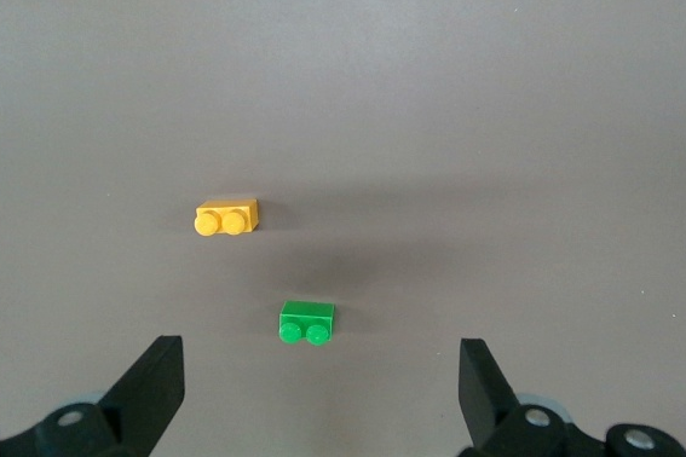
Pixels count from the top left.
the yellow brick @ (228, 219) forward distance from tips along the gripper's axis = 359 millimetres
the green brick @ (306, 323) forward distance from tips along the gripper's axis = 386 millimetres
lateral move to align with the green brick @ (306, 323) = left: 46 millimetres
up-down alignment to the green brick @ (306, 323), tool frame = down: 154 millimetres
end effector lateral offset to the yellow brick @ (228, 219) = left: 131 millimetres
